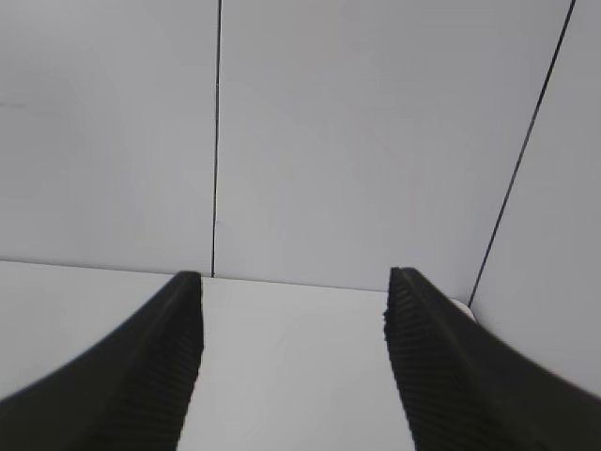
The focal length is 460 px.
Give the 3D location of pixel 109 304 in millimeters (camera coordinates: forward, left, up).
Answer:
(601, 251, -125)

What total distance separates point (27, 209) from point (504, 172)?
63.9 centimetres

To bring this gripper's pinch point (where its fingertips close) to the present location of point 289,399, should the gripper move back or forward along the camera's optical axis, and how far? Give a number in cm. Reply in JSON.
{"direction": "forward", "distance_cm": 37.6}

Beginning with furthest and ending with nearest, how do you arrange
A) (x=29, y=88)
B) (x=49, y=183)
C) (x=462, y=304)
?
(x=462, y=304), (x=49, y=183), (x=29, y=88)

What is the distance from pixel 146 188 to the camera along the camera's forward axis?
61.5 centimetres

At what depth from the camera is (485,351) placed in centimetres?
8.0

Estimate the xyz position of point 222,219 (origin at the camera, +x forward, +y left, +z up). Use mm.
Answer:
(637, 112, -16)

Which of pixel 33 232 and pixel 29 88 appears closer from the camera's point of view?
pixel 29 88

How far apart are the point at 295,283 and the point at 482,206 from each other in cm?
28.6

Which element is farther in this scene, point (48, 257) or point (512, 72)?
point (48, 257)

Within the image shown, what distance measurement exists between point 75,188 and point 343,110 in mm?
366

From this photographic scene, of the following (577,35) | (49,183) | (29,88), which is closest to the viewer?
(577,35)

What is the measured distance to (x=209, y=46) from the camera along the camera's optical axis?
0.531 metres

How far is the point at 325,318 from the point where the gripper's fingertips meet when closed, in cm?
51.6

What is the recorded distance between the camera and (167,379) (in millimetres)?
91

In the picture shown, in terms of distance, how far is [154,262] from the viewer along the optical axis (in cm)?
67.1

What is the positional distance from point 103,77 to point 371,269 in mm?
435

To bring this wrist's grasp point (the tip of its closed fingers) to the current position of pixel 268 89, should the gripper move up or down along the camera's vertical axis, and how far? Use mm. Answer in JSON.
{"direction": "up", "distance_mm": 168}

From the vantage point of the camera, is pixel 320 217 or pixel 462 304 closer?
pixel 320 217

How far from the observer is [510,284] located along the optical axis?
602 mm

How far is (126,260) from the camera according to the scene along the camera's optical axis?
2.194 ft

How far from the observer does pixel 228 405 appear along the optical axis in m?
0.483

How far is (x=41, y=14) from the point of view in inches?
20.29

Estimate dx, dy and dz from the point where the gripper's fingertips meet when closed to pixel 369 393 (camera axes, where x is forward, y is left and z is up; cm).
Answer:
(39.6, -7.5, -18.1)

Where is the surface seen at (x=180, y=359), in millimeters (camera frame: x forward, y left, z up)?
(99, 26, -32)

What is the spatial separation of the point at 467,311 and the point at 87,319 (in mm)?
520

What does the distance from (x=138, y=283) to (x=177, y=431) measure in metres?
0.587
